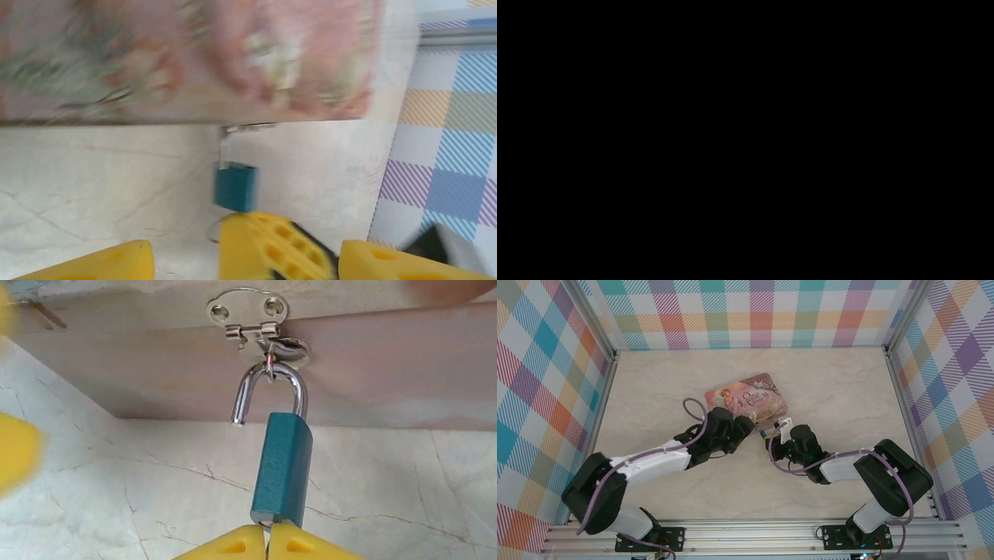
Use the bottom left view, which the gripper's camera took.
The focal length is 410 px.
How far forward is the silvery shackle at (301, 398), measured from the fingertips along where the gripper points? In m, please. 0.036 m
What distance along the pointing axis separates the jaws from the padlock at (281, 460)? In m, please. 0.009 m
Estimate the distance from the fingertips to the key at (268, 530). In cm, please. 0.6 cm
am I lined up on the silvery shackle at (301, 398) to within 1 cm no
